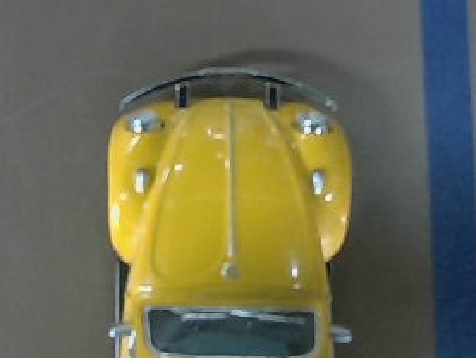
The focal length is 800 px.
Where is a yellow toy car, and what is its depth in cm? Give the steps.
Location: (231, 169)
Opposite edges: (115, 326), (330, 326)
Apparent size = 330 − 115 = 215 px
True size ≈ 3.9 cm
Depth = focal length × true size / apparent size = 800 × 3.9 / 215 = 14.5 cm
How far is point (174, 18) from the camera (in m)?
0.17
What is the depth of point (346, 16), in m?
0.17
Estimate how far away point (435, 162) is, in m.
0.18
